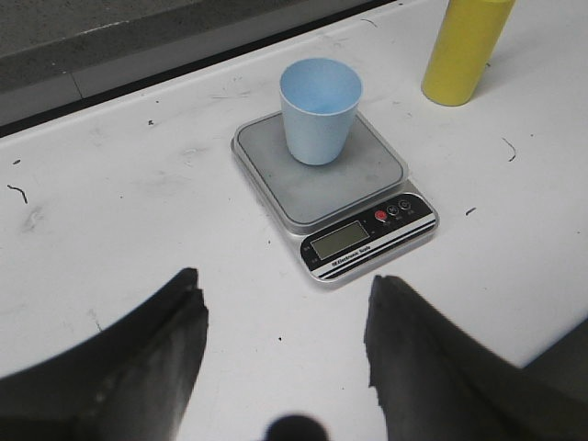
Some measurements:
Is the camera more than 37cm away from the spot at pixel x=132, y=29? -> Yes.
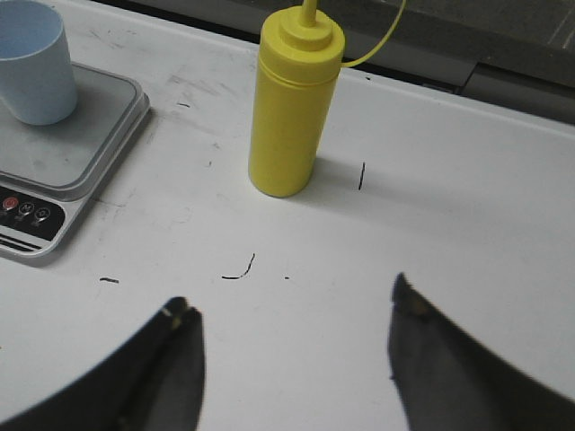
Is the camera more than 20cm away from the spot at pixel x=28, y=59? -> Yes.
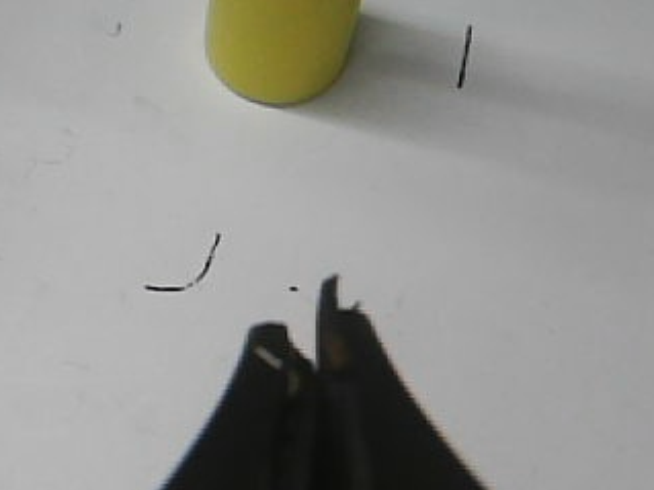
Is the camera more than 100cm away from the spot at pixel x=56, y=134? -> No.
